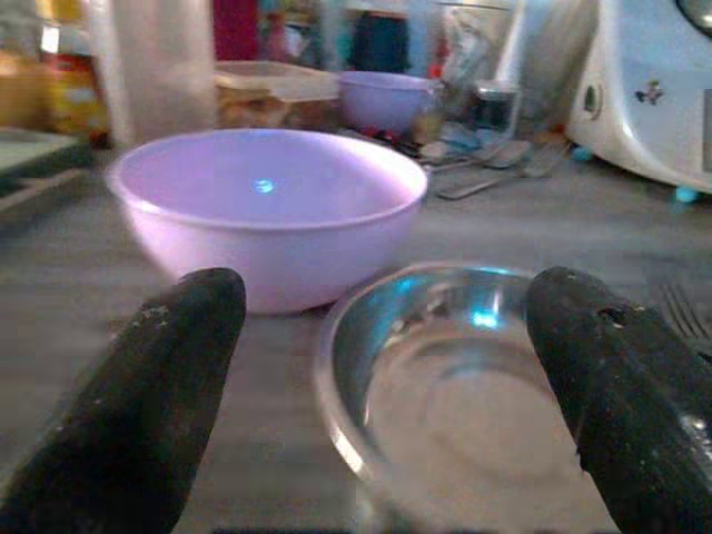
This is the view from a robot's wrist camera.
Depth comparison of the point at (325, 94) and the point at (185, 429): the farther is the point at (325, 94).
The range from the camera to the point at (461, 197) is 410 mm.
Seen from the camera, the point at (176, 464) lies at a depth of 69 mm.
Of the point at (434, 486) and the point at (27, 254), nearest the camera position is the point at (434, 486).
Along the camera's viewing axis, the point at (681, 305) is 271 mm out.
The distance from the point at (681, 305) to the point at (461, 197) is 192 mm.
